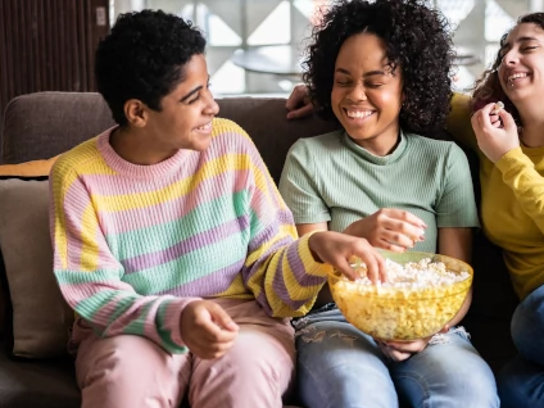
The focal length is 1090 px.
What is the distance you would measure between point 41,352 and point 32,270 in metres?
0.15

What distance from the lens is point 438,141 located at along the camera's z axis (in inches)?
84.0

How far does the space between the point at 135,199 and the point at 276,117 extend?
537mm

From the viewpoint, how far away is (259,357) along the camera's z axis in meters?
1.78

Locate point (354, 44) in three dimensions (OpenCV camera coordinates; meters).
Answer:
(0.16, -0.31, 2.09)

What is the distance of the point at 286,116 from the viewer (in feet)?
7.62

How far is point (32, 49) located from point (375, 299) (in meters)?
2.91

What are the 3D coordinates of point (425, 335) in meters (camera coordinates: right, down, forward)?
(0.25, 0.22, 1.80)

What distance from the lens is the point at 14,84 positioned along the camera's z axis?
4.36 metres

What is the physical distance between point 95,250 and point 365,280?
0.45m

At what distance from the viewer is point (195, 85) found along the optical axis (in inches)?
72.6

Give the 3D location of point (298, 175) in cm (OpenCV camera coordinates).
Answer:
(5, -6, 211)

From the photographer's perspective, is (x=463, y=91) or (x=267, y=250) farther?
(x=463, y=91)

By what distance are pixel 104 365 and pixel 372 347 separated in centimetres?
46

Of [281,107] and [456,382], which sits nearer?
[456,382]

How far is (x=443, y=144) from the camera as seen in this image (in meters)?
2.13

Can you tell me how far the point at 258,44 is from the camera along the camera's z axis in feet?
15.8

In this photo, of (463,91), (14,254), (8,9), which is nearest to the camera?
(14,254)

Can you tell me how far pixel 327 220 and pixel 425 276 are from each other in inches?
12.5

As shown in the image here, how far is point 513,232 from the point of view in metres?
2.05

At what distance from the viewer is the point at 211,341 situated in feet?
5.51

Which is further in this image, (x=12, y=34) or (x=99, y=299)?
(x=12, y=34)

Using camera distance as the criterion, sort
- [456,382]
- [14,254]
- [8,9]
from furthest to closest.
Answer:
[8,9] → [14,254] → [456,382]
